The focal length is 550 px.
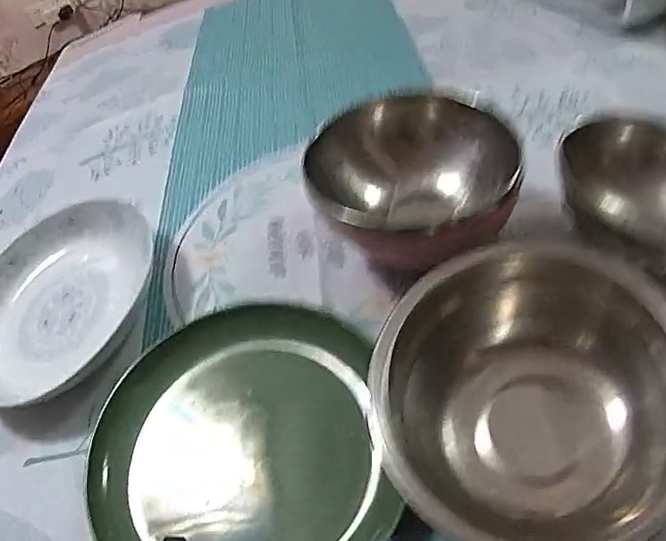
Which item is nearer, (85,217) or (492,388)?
(492,388)

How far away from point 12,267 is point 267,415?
26.6cm

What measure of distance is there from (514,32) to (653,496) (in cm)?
45.2

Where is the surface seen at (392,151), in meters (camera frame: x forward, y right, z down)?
(0.328, 0.036, -0.073)

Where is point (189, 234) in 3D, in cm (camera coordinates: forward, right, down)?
(38.7, -10.2, -2.8)

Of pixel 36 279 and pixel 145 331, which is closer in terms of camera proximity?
pixel 145 331

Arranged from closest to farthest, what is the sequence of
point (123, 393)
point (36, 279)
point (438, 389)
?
point (438, 389) < point (123, 393) < point (36, 279)

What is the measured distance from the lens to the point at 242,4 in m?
0.664

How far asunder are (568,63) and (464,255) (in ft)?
0.995

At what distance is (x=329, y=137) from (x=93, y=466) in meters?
0.232

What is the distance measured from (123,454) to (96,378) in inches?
2.81

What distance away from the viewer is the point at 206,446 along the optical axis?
0.271 meters

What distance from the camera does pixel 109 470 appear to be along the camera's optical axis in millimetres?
266

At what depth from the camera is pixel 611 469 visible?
0.225 metres

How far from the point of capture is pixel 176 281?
0.361 meters

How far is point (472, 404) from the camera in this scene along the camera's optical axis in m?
0.256

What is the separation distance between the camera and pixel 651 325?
22.3 cm

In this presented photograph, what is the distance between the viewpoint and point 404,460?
20.3 centimetres

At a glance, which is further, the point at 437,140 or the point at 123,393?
the point at 437,140

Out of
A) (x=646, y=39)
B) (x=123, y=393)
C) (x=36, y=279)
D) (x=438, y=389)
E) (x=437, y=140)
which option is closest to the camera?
(x=438, y=389)

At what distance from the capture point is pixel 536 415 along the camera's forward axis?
0.251 metres

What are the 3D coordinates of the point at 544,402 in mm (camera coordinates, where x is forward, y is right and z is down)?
(254, 107, 61)

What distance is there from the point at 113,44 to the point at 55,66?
111mm
